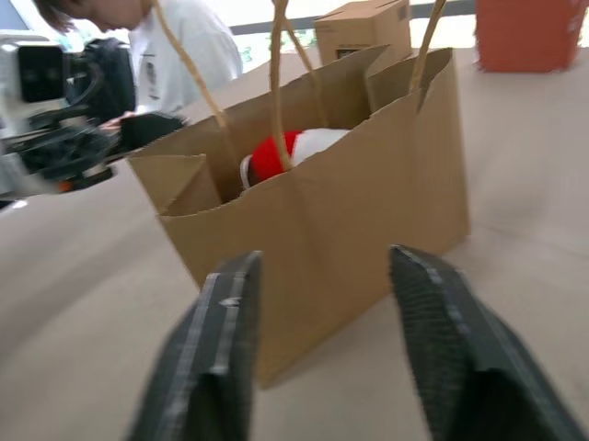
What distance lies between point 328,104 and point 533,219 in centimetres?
18.6

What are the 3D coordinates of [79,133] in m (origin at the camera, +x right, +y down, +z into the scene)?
(-0.165, -0.068, 0.284)

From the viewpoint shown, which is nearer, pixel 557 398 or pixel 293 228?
pixel 557 398

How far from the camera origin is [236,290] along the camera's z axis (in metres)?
0.071

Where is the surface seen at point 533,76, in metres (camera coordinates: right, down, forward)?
(0.294, -0.172, 0.432)

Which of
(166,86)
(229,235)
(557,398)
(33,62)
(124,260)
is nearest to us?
(557,398)

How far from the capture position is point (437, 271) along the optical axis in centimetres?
7.5

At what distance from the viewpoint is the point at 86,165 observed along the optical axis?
11.25 inches

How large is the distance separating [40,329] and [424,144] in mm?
372

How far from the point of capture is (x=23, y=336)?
0.340 meters

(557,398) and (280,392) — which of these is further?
(280,392)

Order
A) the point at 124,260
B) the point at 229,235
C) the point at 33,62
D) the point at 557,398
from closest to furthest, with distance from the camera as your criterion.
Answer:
the point at 557,398, the point at 229,235, the point at 33,62, the point at 124,260

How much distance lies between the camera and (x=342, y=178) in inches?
7.73

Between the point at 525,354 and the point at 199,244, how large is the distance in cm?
13.2

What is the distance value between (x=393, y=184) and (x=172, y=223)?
0.129 metres

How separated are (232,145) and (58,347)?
0.236m

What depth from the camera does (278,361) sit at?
0.231 m

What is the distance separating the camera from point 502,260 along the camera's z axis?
256mm

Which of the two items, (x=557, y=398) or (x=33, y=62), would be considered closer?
(x=557, y=398)

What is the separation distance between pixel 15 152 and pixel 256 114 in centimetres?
18.8

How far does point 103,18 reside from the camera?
0.862 meters

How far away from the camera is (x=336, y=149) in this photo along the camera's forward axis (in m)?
0.188

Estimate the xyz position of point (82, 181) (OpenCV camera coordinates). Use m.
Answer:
(-0.168, -0.031, 0.293)
